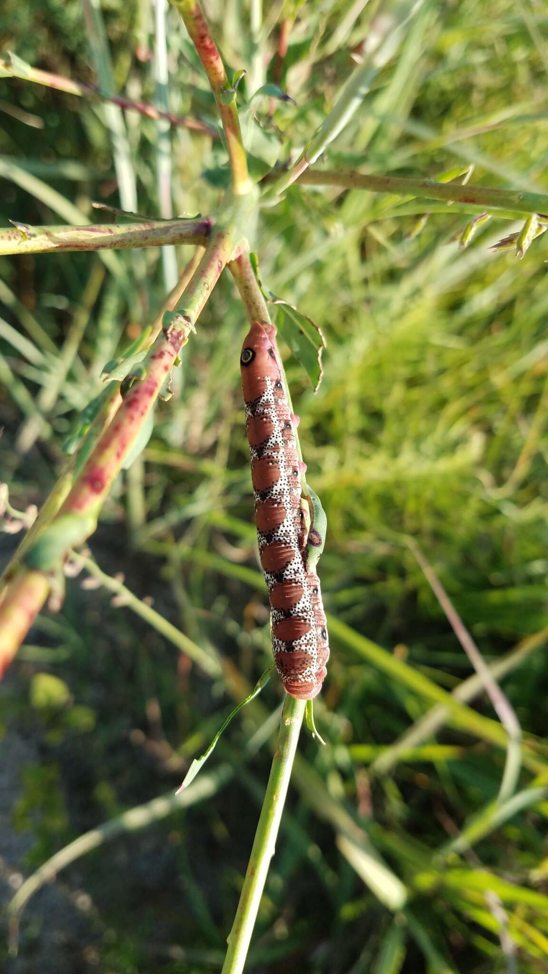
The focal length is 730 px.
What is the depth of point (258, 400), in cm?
14.5
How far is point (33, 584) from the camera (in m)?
0.080
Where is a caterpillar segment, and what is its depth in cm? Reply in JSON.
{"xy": [281, 520], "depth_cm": 14.2}
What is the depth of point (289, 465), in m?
0.137
